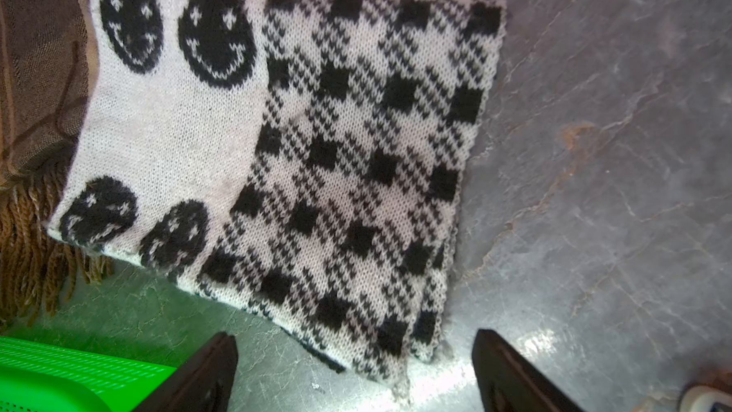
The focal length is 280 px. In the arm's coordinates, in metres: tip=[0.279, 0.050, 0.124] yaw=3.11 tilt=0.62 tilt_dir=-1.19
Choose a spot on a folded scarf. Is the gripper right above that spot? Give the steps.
Folded scarf: at (302, 142)
Where the gripper would land: (385, 299)
Gap right in the picture ≈ -0.054 m
Gap up in the picture ≈ 0.090 m
Picture right, in the arm's axes = (cos(yaw), sin(yaw)) = (cos(3.11), sin(3.11)) = (-1.000, 0.032)
Picture up, in the arm's axes = (-sin(yaw), cos(yaw)) = (-0.032, -1.000)
Move = gap right · picture right + gap up · picture up = -0.054 · (-1.000, 0.032) + 0.090 · (-0.032, -1.000) = (0.051, -0.092) m
Target = tip + move = (0.279, 0.050) + (0.051, -0.092) = (0.330, -0.042) m
Distance to move = √(0.051² + (-0.092)²) = 0.105 m
Lined up (within 0.02 m)? 0.105 ≥ 0.02, so no
